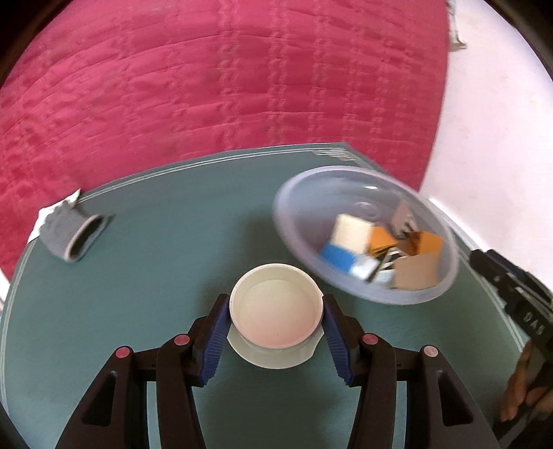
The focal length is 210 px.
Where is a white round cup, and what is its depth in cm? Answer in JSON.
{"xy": [275, 306], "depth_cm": 10.8}
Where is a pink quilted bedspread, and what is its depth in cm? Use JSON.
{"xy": [147, 83], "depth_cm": 25.0}
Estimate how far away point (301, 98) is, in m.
0.383
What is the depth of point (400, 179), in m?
0.651
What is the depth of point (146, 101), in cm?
27.2
